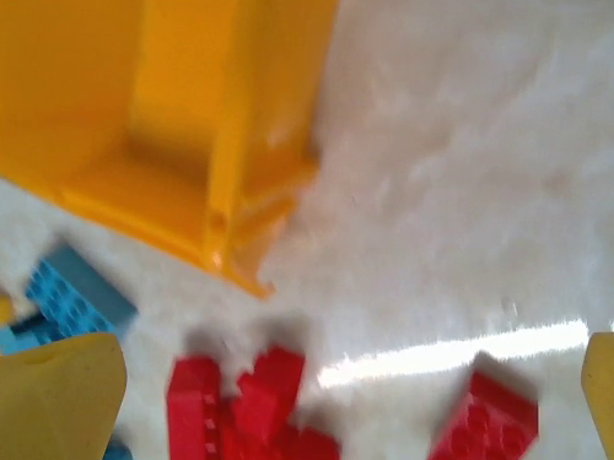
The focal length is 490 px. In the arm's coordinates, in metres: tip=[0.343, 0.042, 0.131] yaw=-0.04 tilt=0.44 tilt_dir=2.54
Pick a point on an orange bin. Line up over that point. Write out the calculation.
Orange bin: pixel (81, 22)
Where the gripper would land: (460, 198)
Offset right in the picture ≈ -0.157 m
Offset up in the picture ≈ 0.075 m
Picture right, in the arm's axes = (cos(yaw), sin(yaw)) = (cos(-0.04), sin(-0.04)) = (0.999, -0.040)
Picture up, in the arm's axes = (-sin(yaw), cos(yaw)) = (0.040, 0.999)
Move = offset right · picture right + offset up · picture up = -0.157 · (0.999, -0.040) + 0.075 · (0.040, 0.999) = (-0.154, 0.081) m
Goal = tip + move = (0.343, 0.042) + (-0.154, 0.081) = (0.189, 0.123) m
Distance to move = √((-0.154)² + 0.081²) = 0.174 m
Already lined up (within 0.02 m)? 0.174 ≥ 0.02, so no
